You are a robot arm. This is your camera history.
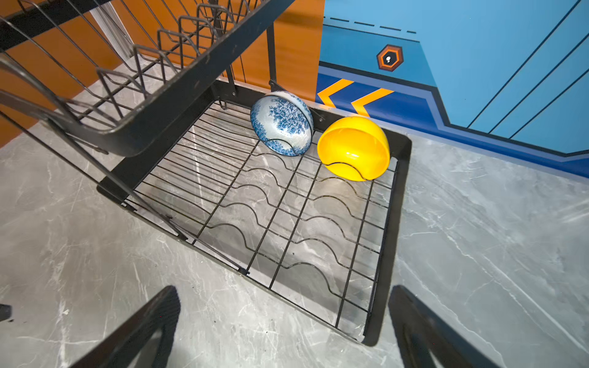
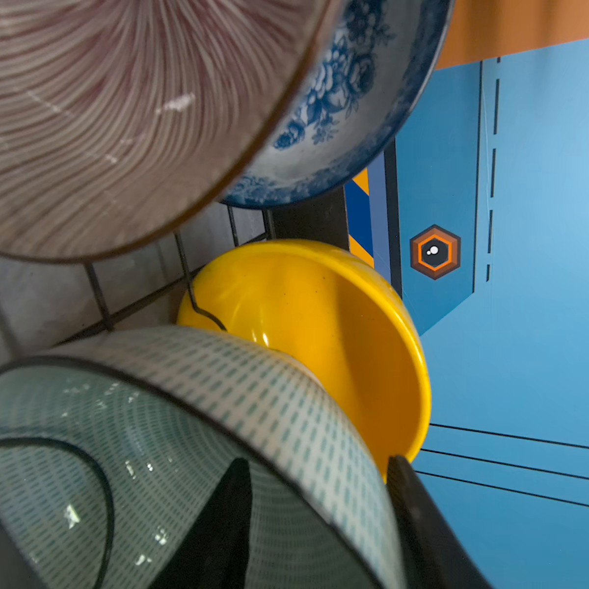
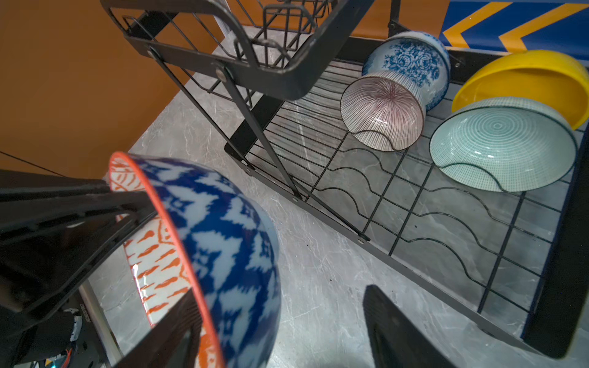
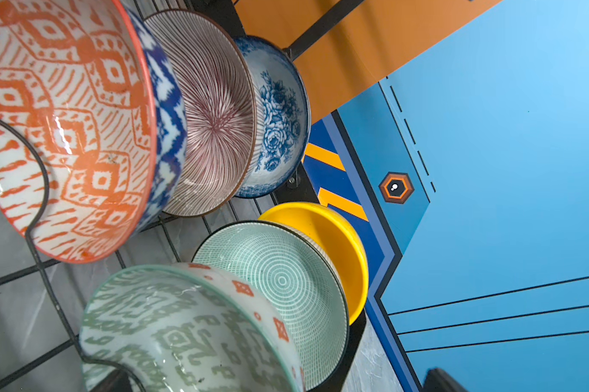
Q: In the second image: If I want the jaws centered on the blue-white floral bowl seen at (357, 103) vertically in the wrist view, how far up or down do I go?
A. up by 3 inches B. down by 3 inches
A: A. up by 3 inches
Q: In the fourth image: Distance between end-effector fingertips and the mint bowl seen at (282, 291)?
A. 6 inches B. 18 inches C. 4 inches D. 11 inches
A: A. 6 inches
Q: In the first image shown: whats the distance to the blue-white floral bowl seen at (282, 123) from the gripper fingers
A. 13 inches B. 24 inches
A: A. 13 inches
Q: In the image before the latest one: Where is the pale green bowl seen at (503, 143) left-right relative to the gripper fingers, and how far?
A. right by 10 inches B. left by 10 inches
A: A. right by 10 inches
